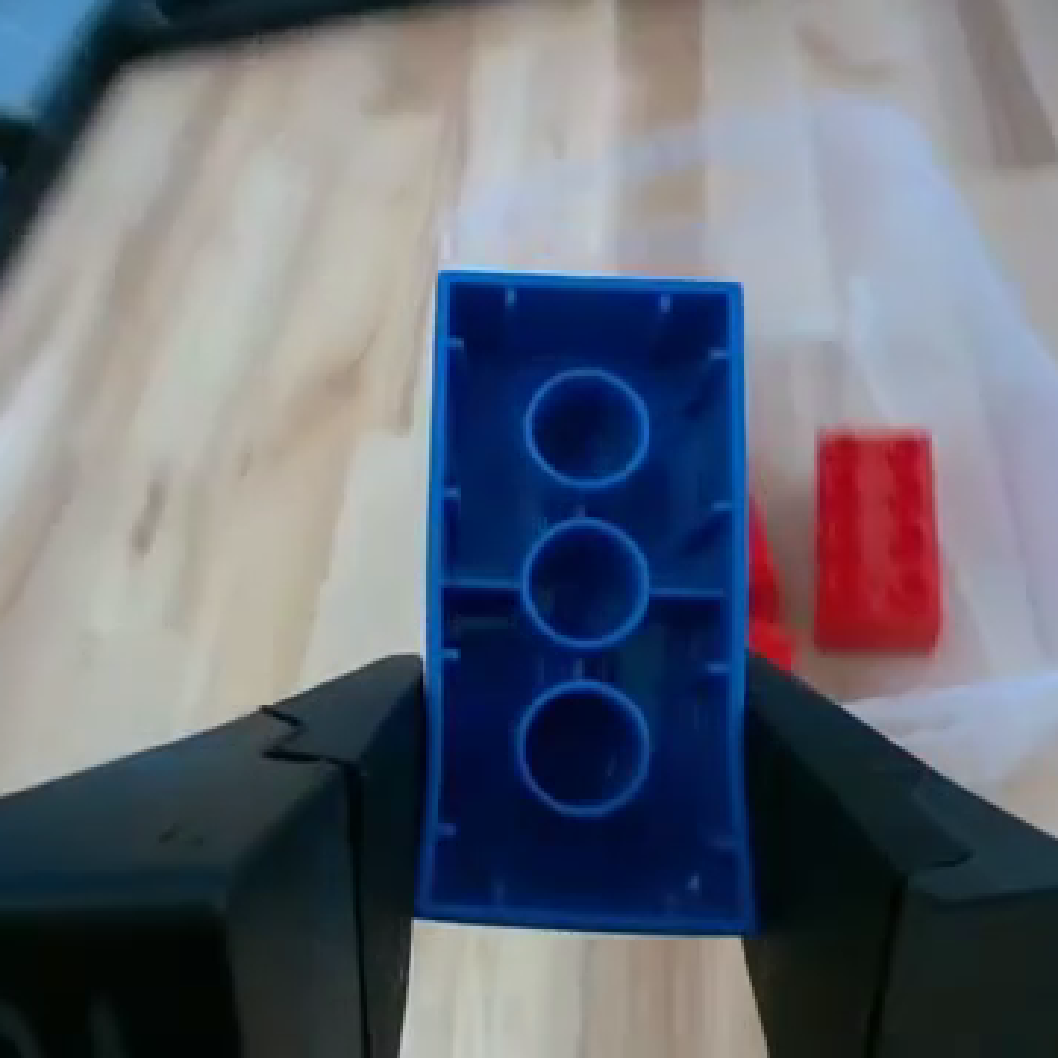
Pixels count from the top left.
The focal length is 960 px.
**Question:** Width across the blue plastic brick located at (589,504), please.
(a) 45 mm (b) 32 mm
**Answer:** b

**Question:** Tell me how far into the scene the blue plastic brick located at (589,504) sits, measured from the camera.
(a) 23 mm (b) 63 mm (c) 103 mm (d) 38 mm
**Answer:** c

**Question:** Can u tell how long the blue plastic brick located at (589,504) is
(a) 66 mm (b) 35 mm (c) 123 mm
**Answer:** a

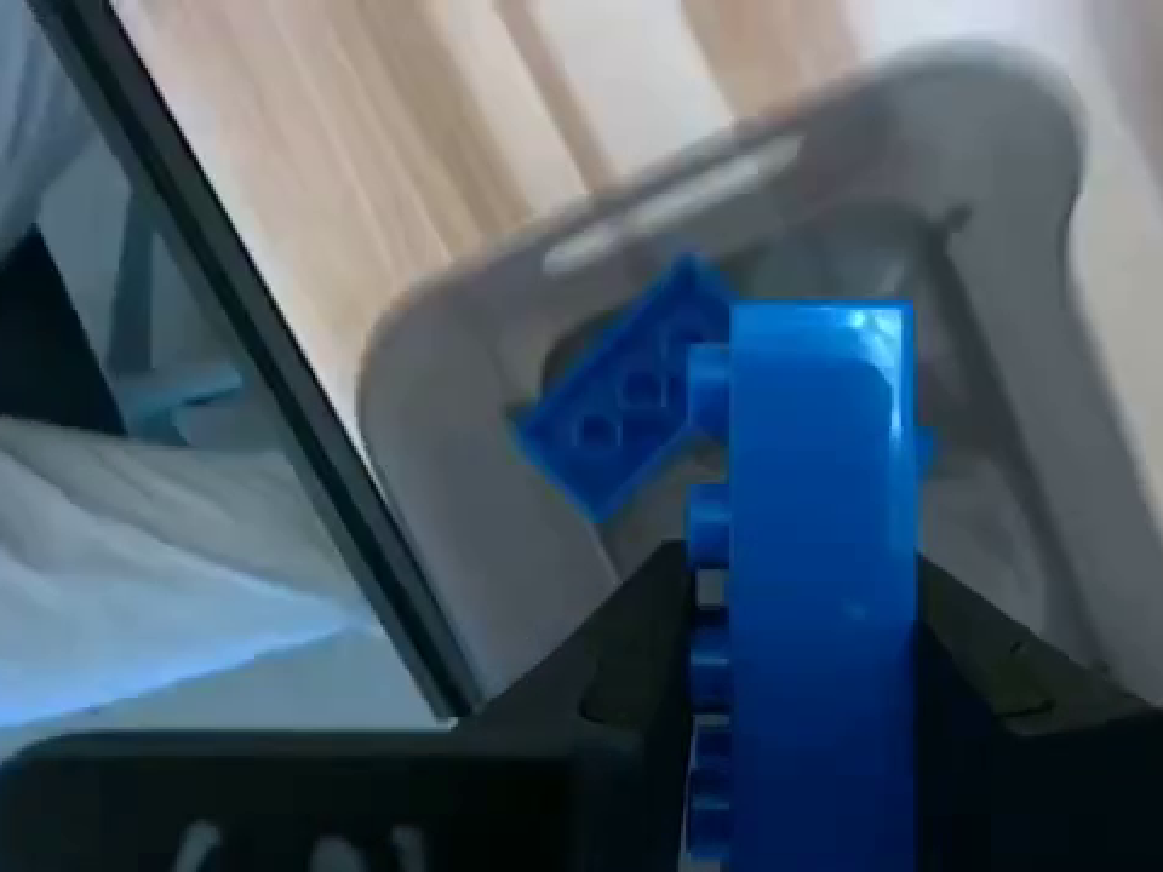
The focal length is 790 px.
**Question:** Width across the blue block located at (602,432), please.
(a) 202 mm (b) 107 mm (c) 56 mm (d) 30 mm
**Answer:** d

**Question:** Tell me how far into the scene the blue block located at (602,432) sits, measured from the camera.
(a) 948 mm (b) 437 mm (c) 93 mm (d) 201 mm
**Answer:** d

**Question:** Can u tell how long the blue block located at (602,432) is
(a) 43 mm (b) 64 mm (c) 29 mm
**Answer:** b

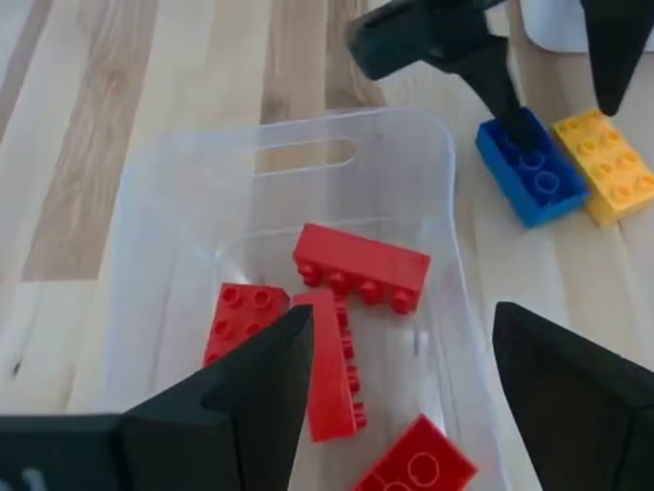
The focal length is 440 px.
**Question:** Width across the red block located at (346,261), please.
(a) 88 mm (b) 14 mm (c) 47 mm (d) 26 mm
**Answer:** d

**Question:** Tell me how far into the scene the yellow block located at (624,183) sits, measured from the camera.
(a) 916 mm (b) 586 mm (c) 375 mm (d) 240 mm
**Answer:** d

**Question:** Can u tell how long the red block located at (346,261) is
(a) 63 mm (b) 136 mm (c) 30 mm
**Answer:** a

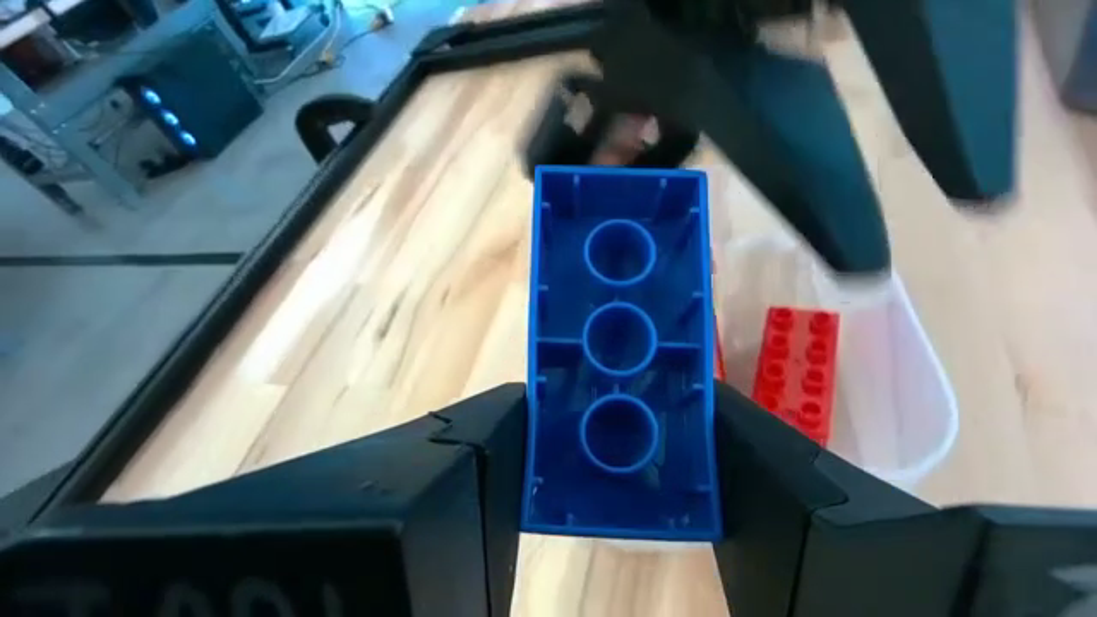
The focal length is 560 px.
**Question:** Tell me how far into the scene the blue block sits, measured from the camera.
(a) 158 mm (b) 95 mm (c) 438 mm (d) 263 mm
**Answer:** b

